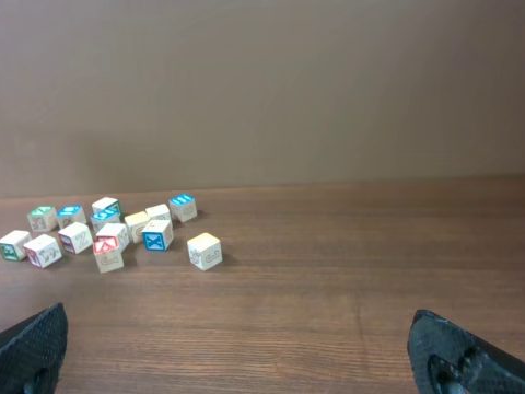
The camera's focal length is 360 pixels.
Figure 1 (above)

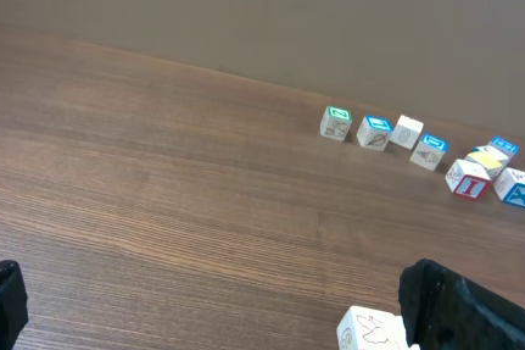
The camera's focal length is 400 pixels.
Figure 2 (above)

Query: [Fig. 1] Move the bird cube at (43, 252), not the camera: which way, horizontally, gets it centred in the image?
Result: right
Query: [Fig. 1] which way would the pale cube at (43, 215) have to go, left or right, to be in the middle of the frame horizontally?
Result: right
